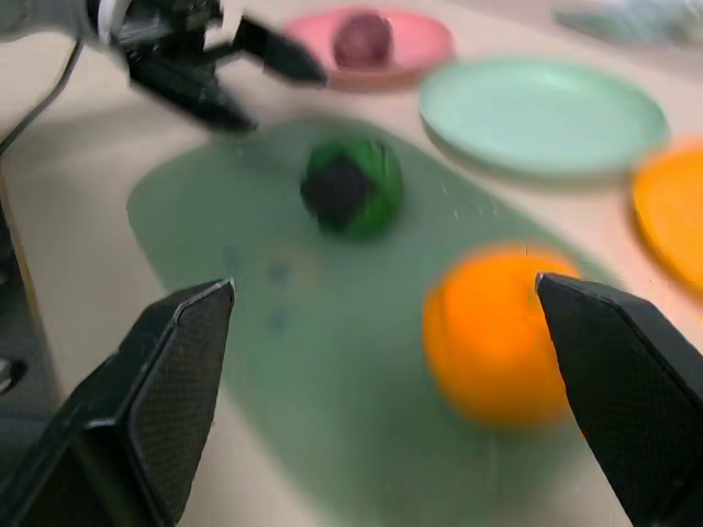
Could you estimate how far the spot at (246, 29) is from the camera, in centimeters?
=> Somewhere near 30.6 cm.
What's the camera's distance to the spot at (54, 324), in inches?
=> About 9.0 in from the camera.
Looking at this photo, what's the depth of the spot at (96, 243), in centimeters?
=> That's 27.1 cm.
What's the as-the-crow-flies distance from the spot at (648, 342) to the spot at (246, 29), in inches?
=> roughly 12.7 in
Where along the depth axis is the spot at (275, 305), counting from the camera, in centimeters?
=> The spot at (275, 305) sits about 23.3 cm away.
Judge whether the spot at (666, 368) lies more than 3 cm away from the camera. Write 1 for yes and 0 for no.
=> 1
